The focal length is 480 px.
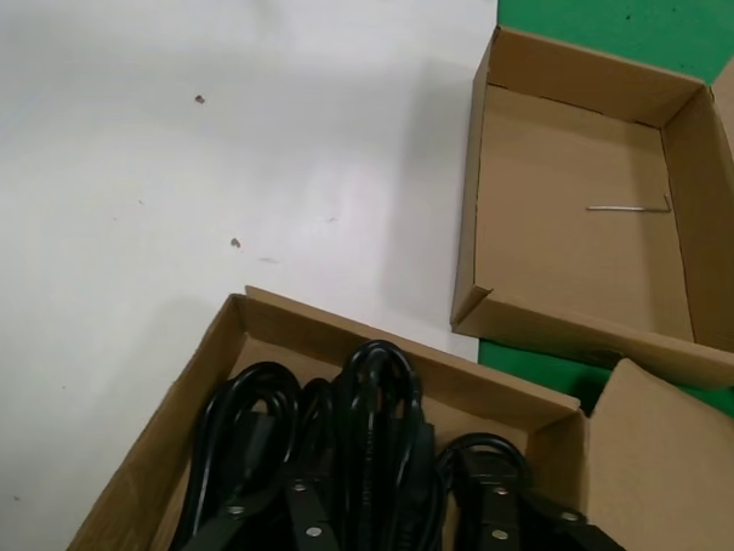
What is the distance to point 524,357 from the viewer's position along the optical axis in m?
0.294

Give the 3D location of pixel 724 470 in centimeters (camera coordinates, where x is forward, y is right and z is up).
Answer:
(24.7, 19.0, -10.3)

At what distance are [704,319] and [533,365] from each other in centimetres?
13.4

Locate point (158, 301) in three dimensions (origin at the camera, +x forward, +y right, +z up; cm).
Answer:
(27.9, -12.3, -1.5)

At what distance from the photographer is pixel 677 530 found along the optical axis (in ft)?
0.723

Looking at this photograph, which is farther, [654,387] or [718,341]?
[718,341]

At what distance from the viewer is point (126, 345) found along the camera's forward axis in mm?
265

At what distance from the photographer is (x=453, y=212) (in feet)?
1.112

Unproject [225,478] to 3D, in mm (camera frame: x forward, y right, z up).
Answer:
(207, -62, -89)

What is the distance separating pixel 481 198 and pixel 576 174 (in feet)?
0.296

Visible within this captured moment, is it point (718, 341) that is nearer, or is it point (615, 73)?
point (718, 341)

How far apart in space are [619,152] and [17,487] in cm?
46.2

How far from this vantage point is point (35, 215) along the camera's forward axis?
0.294 metres

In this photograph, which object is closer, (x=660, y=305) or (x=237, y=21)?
(x=660, y=305)

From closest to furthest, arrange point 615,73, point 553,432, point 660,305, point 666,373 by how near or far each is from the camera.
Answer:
point 553,432, point 666,373, point 660,305, point 615,73

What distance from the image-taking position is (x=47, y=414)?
24.3cm

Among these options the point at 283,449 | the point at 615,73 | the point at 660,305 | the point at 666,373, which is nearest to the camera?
the point at 283,449

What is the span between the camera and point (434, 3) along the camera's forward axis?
1.491ft

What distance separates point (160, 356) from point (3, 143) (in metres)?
0.189

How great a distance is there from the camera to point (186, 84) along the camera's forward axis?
362mm

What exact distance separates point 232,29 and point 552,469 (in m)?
0.401

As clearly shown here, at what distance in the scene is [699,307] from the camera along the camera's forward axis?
32.8 centimetres

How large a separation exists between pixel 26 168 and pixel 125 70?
0.349ft
